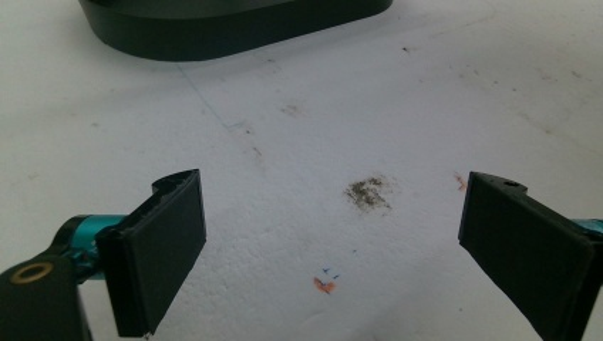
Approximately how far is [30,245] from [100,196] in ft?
0.103

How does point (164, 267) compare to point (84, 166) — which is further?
point (84, 166)

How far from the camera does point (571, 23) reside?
326mm

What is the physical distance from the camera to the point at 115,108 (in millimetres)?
183

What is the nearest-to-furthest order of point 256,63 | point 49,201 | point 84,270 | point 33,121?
point 84,270, point 49,201, point 33,121, point 256,63

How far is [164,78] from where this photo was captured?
0.671 feet

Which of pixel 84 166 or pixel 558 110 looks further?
pixel 558 110

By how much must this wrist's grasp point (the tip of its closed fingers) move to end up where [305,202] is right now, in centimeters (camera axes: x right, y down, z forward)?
(-0.8, 0.9, 4.2)

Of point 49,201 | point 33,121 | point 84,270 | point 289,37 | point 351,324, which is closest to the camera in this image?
point 84,270

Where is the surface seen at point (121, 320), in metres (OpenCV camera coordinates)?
(-0.037, 0.031, 0.063)

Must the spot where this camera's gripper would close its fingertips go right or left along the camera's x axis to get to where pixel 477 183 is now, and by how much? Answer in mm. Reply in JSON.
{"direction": "right", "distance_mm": 42}

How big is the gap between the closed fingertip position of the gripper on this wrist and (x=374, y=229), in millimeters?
49

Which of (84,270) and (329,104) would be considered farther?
(329,104)

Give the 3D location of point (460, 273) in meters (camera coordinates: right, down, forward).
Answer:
(0.072, 0.047, 0.140)

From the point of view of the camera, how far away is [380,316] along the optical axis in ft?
0.410

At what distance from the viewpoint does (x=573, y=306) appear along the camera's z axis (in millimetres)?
61

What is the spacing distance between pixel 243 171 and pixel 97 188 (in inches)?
2.79

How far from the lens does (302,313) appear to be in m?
0.123

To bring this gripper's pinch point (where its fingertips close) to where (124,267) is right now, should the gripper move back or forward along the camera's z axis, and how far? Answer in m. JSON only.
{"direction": "back", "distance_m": 0.054}

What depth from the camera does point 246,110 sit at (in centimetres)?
19.3

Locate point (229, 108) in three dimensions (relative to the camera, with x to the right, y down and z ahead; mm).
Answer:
(-45, -39, 193)

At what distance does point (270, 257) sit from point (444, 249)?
0.269ft

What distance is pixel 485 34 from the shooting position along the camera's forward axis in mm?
289

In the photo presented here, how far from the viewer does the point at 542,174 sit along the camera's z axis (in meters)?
0.183

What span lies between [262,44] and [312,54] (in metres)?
0.039

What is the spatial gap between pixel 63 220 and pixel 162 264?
100 mm
